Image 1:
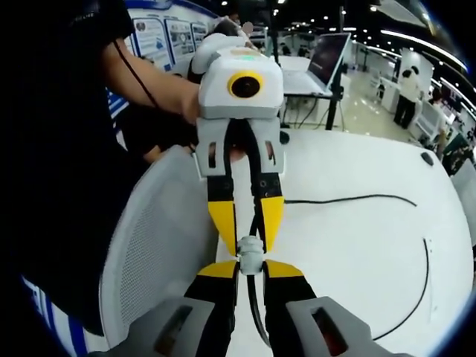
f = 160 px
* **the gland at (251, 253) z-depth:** 114 millimeters
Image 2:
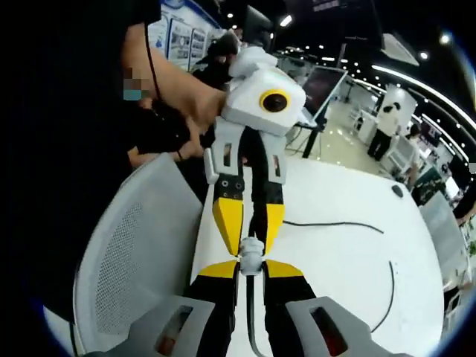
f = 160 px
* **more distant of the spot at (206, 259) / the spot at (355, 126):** The spot at (355, 126)
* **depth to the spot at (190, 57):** 1862 millimeters
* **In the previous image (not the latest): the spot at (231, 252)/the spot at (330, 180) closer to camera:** The spot at (231, 252)
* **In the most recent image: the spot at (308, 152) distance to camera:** 733 millimeters
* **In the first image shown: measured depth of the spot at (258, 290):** 235 millimeters
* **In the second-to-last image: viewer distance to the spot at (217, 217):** 124 millimeters
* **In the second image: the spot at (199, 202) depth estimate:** 372 millimeters
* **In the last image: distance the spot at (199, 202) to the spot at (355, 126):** 4673 millimeters
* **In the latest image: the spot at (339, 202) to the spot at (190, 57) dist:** 2866 millimeters
